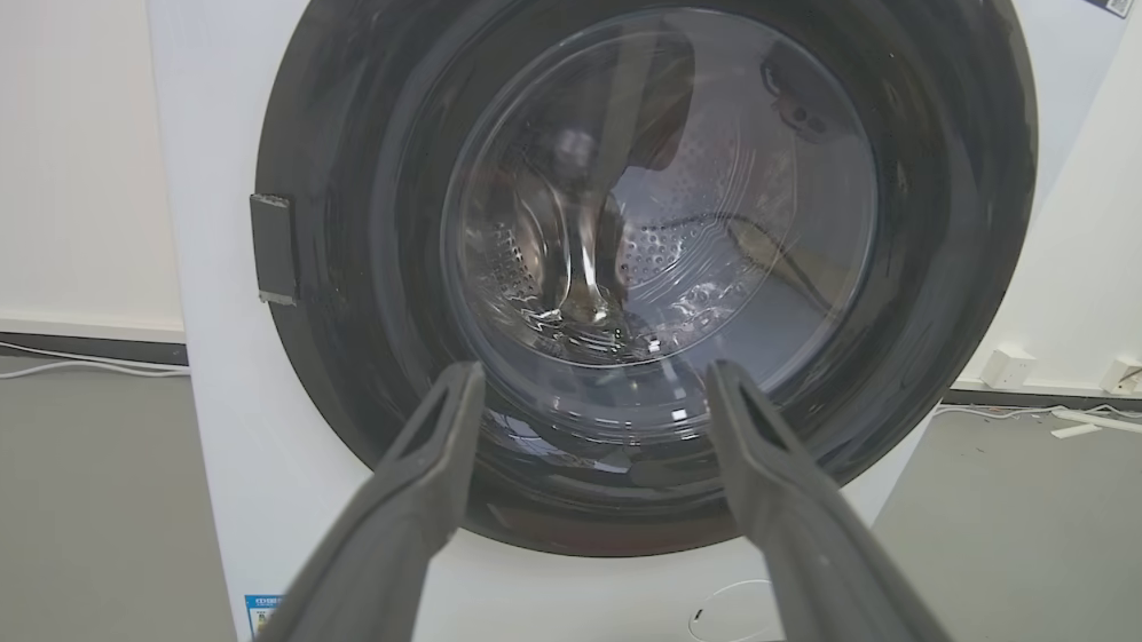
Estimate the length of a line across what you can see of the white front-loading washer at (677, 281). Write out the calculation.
Physical size ≈ 53.5 cm
Edge pixels: (181, 281), (1008, 281)
Size in the image = 1008 - 181 = 827 px
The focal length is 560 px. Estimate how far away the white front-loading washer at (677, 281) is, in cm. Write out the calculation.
Depth = focal length * physical size / size in the image = 560 * 53.5 / 827 = 36.2 cm
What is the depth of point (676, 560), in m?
0.527
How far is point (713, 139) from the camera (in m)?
0.367
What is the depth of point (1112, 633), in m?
0.694
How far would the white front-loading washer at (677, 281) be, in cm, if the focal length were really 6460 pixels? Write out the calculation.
Depth = focal length * physical size / size in the image = 6460 * 53.5 / 827 = 417.9 cm
